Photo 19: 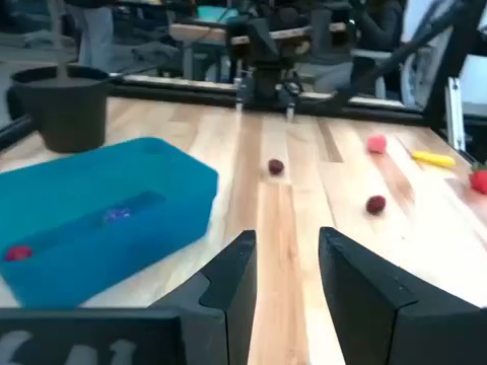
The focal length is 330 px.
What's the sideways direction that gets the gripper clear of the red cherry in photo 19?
right

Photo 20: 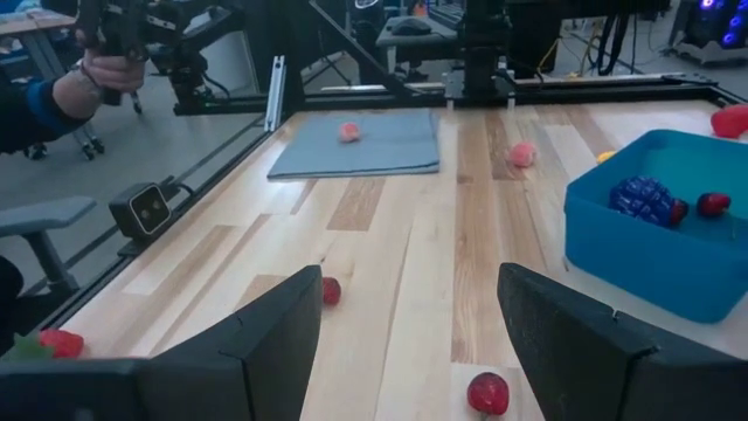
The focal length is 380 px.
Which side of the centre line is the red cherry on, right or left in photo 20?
right

